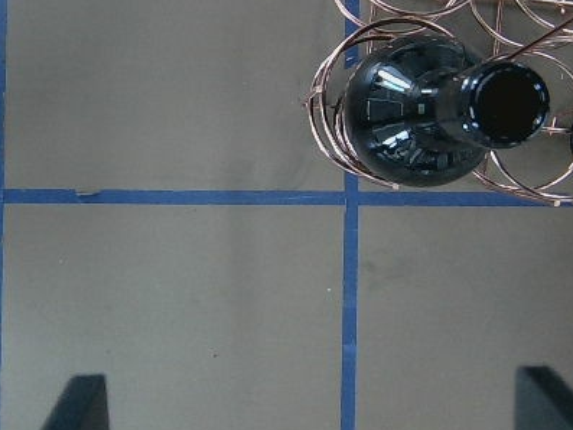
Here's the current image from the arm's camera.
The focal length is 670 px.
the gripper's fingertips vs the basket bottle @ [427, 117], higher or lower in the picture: lower
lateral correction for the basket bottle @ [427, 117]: right
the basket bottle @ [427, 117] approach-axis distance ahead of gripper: 10.9 cm
